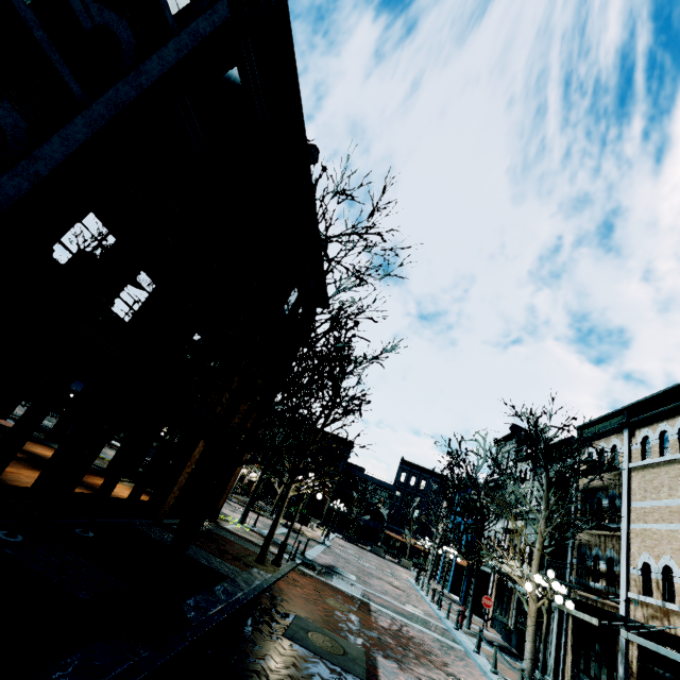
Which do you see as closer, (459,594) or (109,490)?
(109,490)

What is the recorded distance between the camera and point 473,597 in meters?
18.7

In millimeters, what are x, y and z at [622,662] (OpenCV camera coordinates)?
(10151, 11604, 12234)

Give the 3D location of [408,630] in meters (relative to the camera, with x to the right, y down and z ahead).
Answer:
(2.68, 11.35, 13.28)

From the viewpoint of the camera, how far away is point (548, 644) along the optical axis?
16.5 m

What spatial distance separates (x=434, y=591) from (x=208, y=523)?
16.1 metres

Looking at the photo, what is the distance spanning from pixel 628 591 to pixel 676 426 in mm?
6619

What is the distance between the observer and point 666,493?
12.9 meters

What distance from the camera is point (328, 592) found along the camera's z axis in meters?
13.8

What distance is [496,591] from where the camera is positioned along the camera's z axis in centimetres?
2356

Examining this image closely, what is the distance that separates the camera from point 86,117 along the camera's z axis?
540 centimetres

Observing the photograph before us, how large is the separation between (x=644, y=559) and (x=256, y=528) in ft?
60.8

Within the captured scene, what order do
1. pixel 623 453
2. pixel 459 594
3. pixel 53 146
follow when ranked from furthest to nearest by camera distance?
1. pixel 459 594
2. pixel 623 453
3. pixel 53 146

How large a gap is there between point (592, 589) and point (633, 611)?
2593mm

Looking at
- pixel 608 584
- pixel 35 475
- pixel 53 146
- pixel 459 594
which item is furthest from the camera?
pixel 459 594

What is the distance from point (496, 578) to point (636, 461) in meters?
14.8

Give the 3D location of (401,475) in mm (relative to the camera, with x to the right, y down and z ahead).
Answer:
(9692, 21491, 53938)

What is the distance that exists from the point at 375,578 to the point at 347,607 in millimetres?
11843

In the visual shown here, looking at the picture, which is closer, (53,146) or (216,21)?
(53,146)

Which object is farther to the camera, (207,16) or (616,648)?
(616,648)

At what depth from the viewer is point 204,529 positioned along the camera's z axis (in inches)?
565

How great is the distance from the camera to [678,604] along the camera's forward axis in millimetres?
11086

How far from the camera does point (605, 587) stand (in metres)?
14.2
